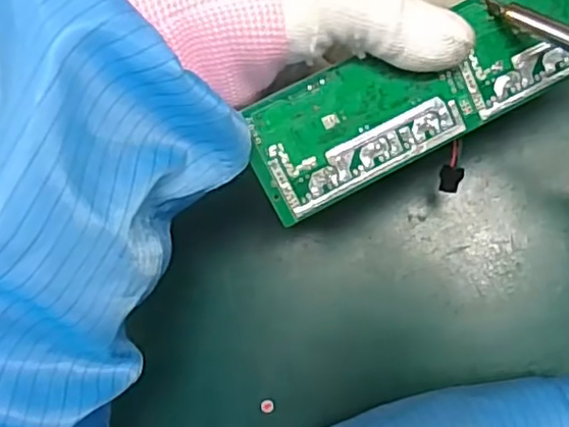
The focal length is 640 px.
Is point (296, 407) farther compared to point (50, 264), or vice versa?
point (296, 407)

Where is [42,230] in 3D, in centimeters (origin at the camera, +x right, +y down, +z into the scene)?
(-6.7, 0.5, 19.0)

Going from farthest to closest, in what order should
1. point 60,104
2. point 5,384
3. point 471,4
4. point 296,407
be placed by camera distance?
1. point 296,407
2. point 471,4
3. point 5,384
4. point 60,104

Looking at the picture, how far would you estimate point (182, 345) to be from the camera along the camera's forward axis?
1.136 feet

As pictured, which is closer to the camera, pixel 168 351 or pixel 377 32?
pixel 377 32

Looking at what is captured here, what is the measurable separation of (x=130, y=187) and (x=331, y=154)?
76 millimetres

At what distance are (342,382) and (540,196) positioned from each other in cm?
14.4

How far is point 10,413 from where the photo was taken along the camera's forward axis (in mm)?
215

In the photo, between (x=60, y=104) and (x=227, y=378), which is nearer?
(x=60, y=104)

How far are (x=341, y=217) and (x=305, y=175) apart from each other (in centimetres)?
10.0

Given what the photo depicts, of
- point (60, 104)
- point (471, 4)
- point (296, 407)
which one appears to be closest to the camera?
point (60, 104)

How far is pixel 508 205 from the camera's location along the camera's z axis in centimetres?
32.5

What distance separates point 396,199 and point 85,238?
0.180 m

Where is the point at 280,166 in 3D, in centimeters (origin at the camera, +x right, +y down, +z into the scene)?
(-0.1, -1.7, 24.2)

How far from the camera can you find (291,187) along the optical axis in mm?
243

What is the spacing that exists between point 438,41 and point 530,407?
0.149m

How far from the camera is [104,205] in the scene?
0.200 m

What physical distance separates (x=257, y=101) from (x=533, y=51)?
0.360ft

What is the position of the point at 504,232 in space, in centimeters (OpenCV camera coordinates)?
(11.5, 1.0, 32.4)

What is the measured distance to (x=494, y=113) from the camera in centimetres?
24.8

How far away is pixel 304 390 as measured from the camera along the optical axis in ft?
1.092

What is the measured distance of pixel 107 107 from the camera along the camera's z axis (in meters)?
0.198

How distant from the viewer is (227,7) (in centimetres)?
21.0
